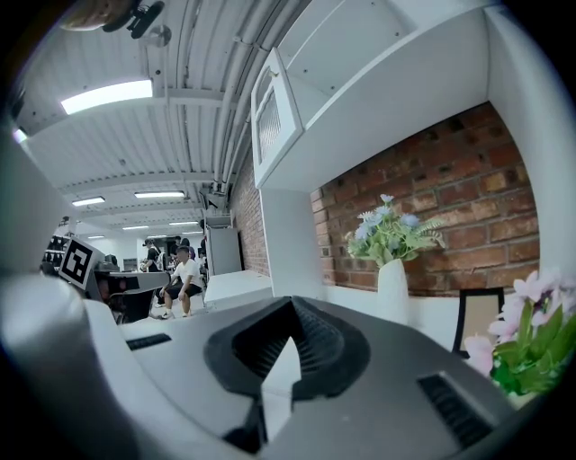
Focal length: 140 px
From this vantage point, how far off is the surface at (x=368, y=123)?
A. 10.8 cm
B. 22.4 cm
C. 15.6 cm

B.

Give me the depth of the surface at (x=205, y=117).
A. 78.2 cm
B. 133.0 cm

B.

Depth reading at the surface at (x=409, y=249)?
A. 23.5 cm
B. 44.3 cm

A.

how much deeper in the frame is the surface at (x=293, y=171) than the surface at (x=358, y=145)
A. 5.0 cm
B. 1.0 cm
C. 2.3 cm
D. 10.8 cm

D.

